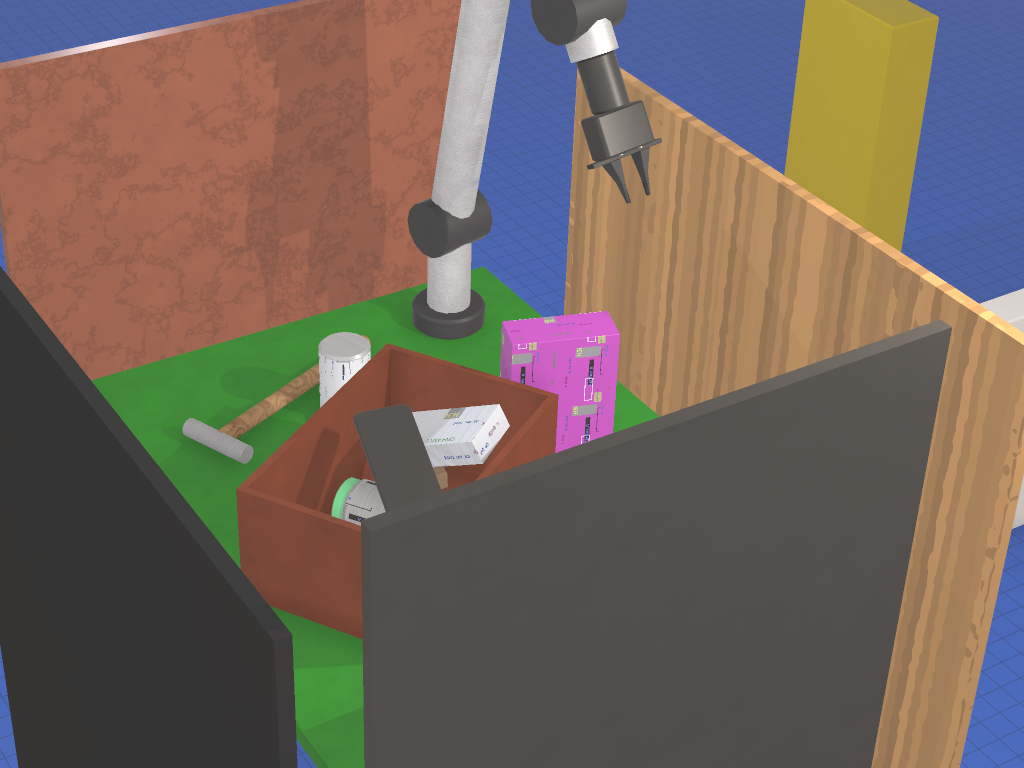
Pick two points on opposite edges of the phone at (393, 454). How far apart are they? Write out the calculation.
Actual span ≈ 7.7 cm
Edge pixels: (368, 463), (423, 444)
Span in pixels = √((423 − 368)² + (463 − 444)²) = 58 px
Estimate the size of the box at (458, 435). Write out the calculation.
Actual span ≈ 10.7 cm
Edge pixels: (423, 439), (504, 432)
Span in pixels = √((504 − 423)² + (439 − 432)²) = 81 px
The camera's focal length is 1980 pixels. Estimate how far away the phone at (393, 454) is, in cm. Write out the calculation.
Depth = focal length × actual span / span in pixels = 1980 × 7.7 / 58 = 262.9 cm
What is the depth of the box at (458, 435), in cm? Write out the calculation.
Depth = focal length × actual span / span in pixels = 1980 × 10.7 / 81 = 261.6 cm
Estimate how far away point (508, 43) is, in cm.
597.2
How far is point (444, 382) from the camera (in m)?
2.692
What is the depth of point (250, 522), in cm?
244.9
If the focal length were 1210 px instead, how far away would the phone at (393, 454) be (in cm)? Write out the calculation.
Depth = focal length × actual span / span in pixels = 1210 × 7.7 / 58 = 160.6 cm
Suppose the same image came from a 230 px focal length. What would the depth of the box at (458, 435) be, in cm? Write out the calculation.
Depth = focal length × actual span / span in pixels = 230 × 10.7 / 81 = 30.4 cm
